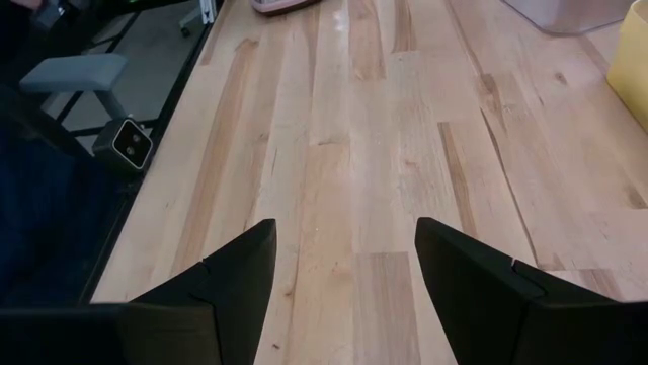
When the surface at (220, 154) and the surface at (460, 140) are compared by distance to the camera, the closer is the surface at (460, 140).
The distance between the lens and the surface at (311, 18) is 504 mm.
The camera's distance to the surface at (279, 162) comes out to 338 mm.
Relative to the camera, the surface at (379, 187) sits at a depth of 297 mm.
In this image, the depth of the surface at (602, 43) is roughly 348 mm.
